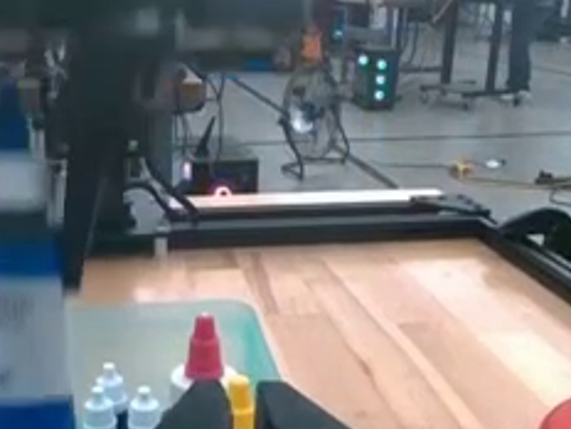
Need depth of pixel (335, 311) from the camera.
632 millimeters

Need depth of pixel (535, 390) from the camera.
520 millimeters

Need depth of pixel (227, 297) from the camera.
650 millimeters

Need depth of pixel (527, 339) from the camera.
600 millimeters

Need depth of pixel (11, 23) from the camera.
230 millimeters

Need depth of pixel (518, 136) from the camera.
4464 millimeters

